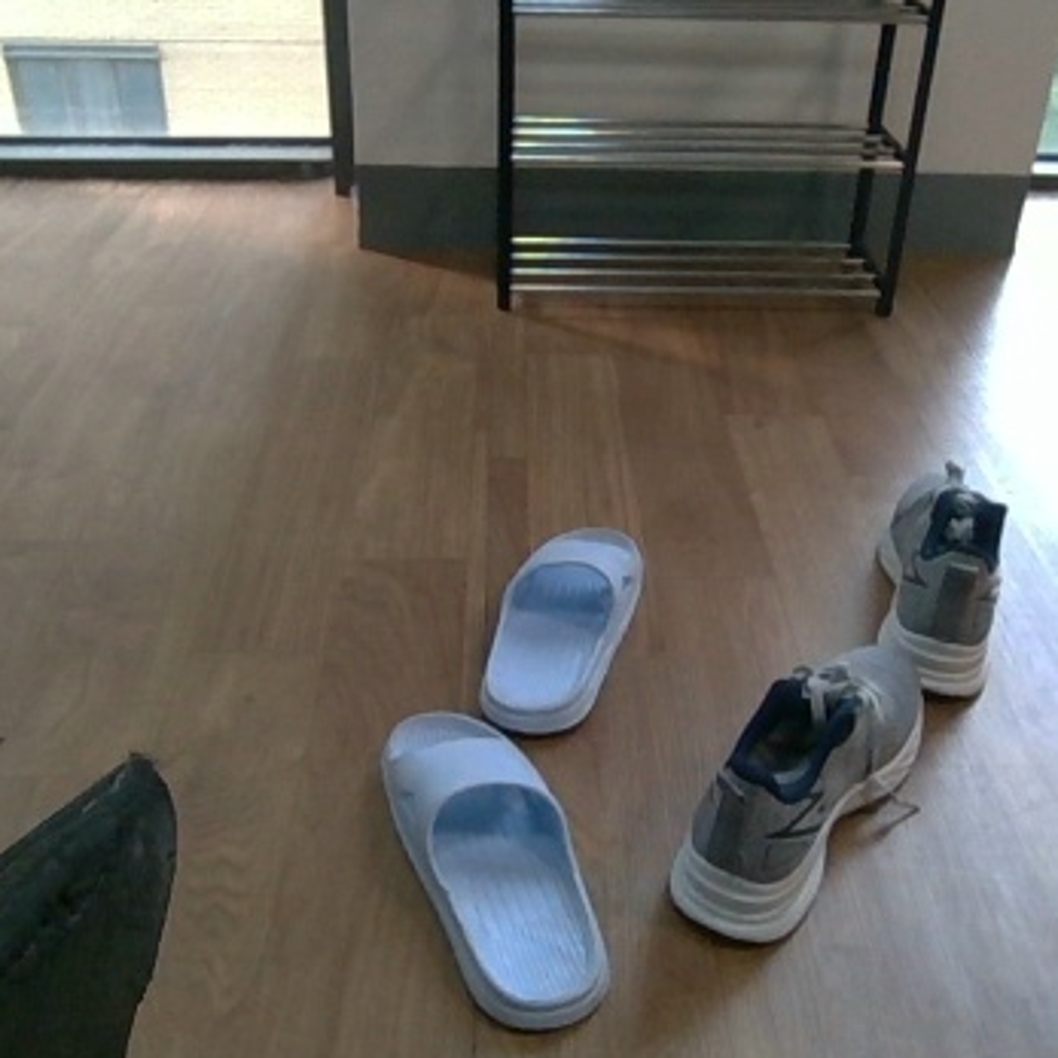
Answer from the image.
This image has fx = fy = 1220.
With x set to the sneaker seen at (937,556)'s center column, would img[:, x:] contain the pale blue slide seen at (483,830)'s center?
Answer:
no
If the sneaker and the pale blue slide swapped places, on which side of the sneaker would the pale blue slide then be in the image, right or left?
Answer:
right
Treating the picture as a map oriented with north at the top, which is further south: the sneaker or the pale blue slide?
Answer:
the pale blue slide
